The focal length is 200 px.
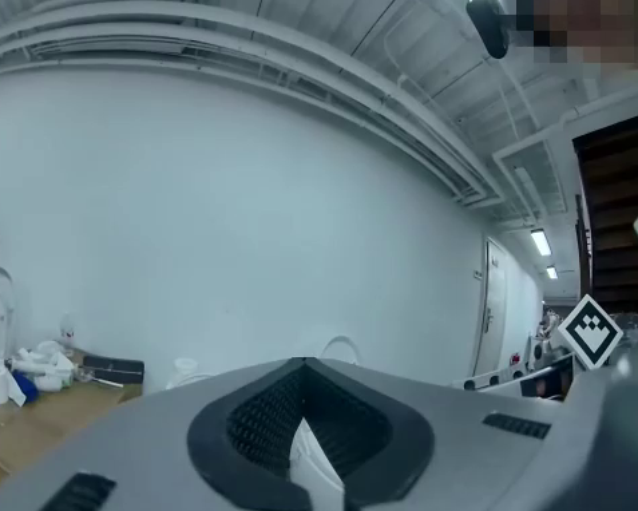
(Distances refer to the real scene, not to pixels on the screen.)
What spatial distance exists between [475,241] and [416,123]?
5.532ft

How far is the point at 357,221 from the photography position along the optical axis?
1.403m

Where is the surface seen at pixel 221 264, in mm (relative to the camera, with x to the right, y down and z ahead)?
(-509, 45, 984)

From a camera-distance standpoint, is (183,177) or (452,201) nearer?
(183,177)

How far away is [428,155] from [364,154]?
2.196ft

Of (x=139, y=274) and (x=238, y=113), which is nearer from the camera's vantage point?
(x=139, y=274)

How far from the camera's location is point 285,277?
1.129 m

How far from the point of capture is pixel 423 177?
6.030 feet

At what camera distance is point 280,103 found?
4.097 feet

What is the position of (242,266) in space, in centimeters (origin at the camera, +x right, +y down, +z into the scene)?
(-40.7, 6.1, 103.2)

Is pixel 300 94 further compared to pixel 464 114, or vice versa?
pixel 464 114

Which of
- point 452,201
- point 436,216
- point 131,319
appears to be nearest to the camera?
point 131,319

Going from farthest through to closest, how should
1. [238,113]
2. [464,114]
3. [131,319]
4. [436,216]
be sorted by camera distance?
[436,216], [464,114], [238,113], [131,319]

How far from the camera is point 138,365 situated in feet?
2.059

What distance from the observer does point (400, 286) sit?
1518mm

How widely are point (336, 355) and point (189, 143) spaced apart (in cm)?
154.1

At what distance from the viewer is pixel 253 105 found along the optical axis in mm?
1162

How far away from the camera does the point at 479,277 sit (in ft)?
7.155

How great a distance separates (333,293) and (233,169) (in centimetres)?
96.8

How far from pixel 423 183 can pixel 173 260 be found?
6.956 ft

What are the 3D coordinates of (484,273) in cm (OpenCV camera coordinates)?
(214.9, 22.6, 225.5)

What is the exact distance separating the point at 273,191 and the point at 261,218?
7.35 inches

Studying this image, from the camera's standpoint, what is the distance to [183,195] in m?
0.931
